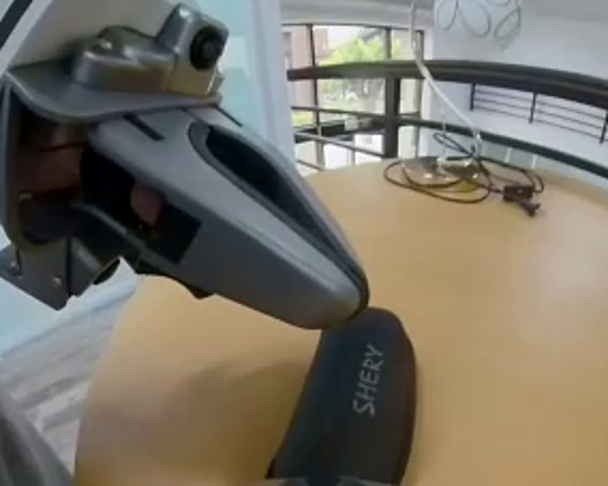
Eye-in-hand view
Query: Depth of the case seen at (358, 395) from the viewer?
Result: 158 mm
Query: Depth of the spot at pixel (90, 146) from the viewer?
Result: 92 mm
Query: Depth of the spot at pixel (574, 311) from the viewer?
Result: 264 mm
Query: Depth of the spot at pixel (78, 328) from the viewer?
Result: 1685 mm
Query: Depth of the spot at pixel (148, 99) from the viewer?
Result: 114 mm
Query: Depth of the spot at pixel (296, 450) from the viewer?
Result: 139 mm
